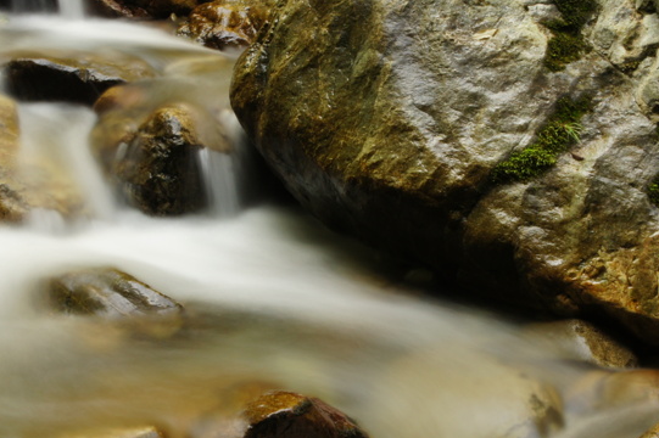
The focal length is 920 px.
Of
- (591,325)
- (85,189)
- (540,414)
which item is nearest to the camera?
(540,414)

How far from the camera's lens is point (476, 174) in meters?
5.72

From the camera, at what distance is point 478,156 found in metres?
5.75

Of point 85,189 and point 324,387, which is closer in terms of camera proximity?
point 324,387

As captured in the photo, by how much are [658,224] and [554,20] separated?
1.60 m

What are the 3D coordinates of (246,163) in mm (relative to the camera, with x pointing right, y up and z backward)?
(-672, 446, -7542)

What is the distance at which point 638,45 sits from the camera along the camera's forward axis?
6009 mm

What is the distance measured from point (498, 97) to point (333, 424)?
2599mm

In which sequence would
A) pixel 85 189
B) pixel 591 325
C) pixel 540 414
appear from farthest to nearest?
1. pixel 85 189
2. pixel 591 325
3. pixel 540 414

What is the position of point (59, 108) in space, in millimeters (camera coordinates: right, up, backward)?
(-2368, 959, -8184)

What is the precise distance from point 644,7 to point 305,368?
3290 mm

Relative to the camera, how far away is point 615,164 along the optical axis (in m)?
5.66

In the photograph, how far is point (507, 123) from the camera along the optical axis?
5.83 meters

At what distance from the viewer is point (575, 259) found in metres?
5.52

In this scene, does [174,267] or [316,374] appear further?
[174,267]

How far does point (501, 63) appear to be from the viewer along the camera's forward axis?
6.02m

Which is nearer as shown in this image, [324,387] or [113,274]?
[324,387]

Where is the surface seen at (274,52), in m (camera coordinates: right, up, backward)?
(-0.40, 1.20, -6.79)

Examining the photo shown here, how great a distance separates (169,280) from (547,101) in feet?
8.90

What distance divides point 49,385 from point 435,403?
2.00m

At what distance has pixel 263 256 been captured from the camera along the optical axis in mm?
6829

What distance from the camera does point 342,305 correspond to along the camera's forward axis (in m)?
6.02

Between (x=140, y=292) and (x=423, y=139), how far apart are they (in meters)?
2.01
